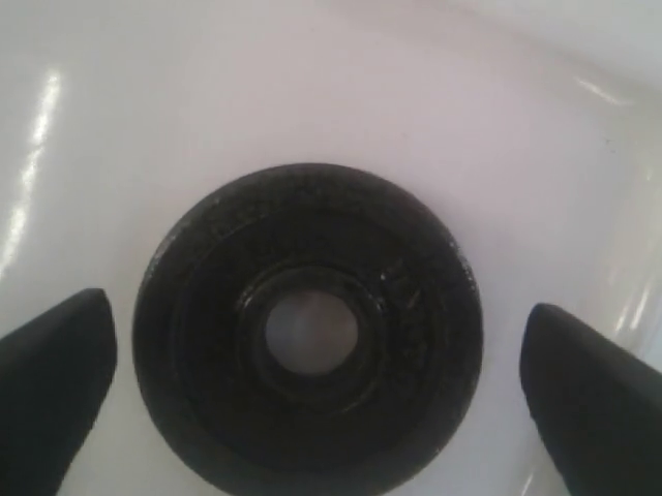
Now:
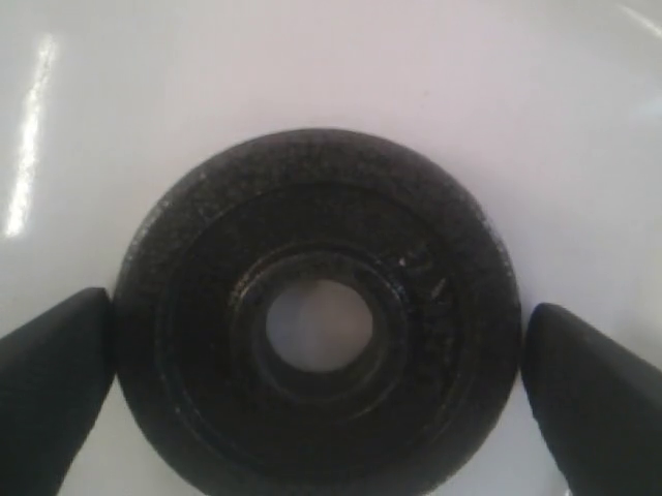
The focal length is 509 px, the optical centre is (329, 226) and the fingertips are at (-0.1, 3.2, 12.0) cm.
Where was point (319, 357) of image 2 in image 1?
[310, 363]
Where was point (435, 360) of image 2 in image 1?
[410, 362]
